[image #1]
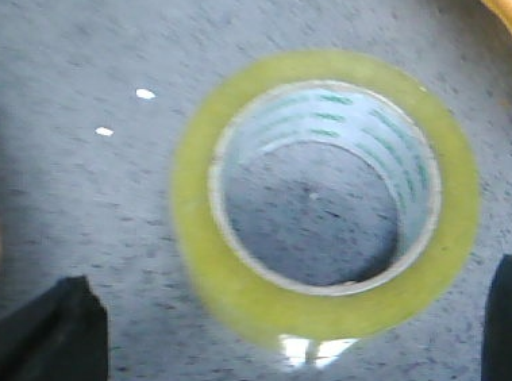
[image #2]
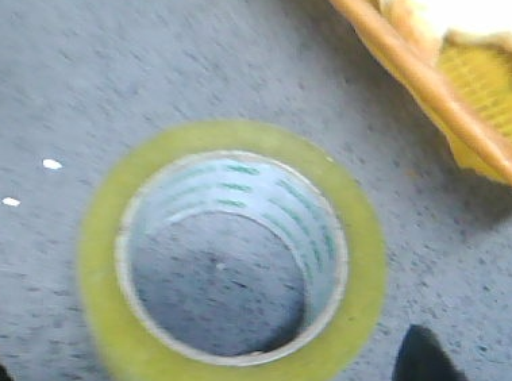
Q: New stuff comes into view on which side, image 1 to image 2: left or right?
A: Right.
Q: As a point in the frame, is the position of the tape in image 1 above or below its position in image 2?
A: Above.
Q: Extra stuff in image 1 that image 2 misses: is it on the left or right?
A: Left.
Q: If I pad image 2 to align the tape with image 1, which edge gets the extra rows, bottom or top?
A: Bottom.
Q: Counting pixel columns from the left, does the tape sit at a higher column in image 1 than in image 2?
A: Yes.
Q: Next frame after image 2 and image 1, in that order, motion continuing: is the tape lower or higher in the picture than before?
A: Higher.
